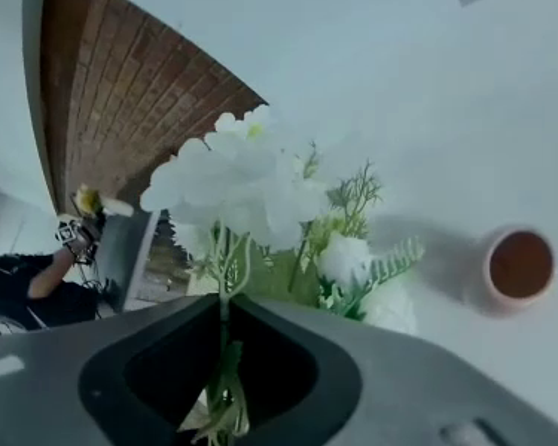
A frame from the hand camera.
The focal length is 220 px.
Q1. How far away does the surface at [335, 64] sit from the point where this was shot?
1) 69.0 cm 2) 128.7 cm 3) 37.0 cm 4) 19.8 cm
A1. 3) 37.0 cm

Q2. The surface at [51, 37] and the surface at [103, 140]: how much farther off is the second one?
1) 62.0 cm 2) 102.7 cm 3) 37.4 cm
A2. 1) 62.0 cm

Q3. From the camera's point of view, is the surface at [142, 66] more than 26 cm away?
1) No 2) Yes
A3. 2) Yes

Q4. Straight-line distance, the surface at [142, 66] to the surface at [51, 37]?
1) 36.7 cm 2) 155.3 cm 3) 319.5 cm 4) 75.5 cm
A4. 1) 36.7 cm

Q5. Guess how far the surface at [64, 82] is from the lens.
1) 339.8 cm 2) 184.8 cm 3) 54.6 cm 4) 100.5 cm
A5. 3) 54.6 cm

